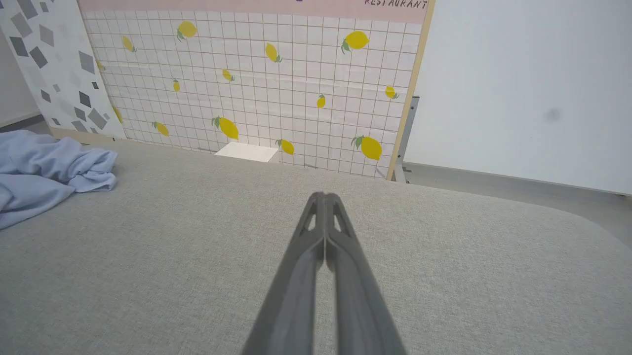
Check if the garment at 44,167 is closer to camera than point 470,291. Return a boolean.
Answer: False
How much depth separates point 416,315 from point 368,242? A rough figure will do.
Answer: 73 mm.
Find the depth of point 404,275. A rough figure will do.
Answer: 262 mm.
